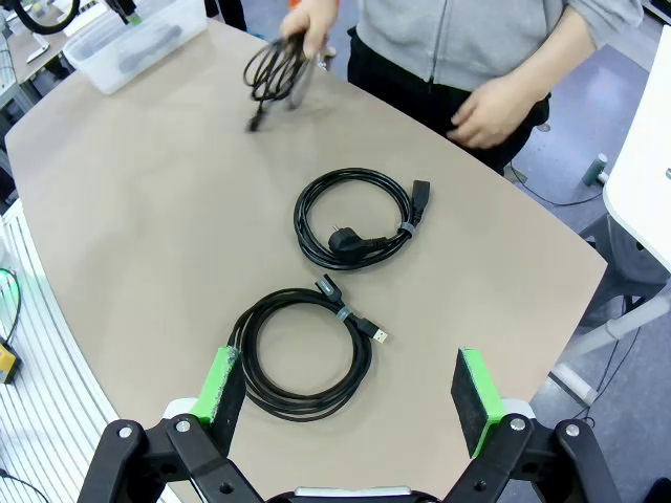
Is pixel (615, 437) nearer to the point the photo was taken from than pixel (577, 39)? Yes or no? no
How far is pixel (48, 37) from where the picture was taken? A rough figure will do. about 128cm
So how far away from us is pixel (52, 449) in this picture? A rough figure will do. about 51cm
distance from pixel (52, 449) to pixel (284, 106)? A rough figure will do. about 77cm
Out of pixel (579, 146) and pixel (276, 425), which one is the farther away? pixel (579, 146)
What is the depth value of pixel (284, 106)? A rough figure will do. about 59cm
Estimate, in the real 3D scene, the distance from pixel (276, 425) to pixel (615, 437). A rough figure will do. about 137cm
